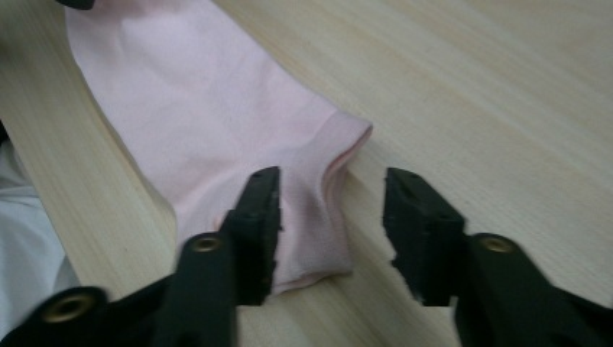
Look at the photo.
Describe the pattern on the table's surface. pale wood grain
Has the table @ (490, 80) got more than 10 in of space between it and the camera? No.
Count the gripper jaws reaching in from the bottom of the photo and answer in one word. two
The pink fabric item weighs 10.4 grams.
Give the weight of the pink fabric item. 10.4 grams
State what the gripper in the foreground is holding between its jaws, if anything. nothing
